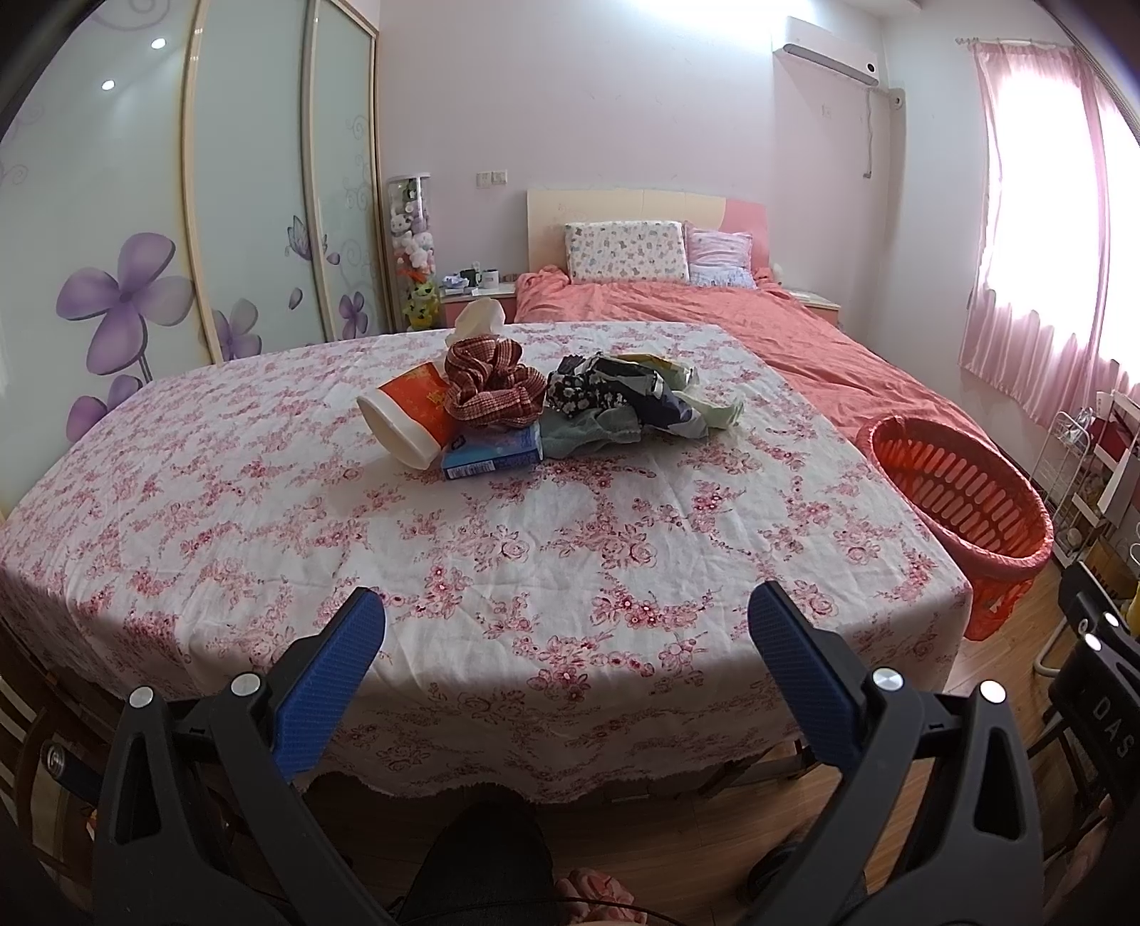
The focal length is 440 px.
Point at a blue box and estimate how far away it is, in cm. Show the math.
Position in the image: (492, 455)
Opposite edges: (442, 456), (542, 442)
Size in pixels = sqrt((542 - 442)**2 + (456 - 442)**2) = 101 px
Real size ~ 7.6 cm
Depth = focal length * real size / size in pixels = 440 * 7.6 / 101 = 33.1 cm
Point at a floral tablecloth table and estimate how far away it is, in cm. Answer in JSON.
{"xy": [499, 542], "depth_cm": 26.8}
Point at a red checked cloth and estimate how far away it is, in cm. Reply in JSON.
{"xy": [492, 384], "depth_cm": 33.2}
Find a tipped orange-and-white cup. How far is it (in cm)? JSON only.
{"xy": [410, 419], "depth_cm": 31.1}
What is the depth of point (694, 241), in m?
2.252
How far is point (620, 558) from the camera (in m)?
0.257
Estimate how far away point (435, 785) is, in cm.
23.3
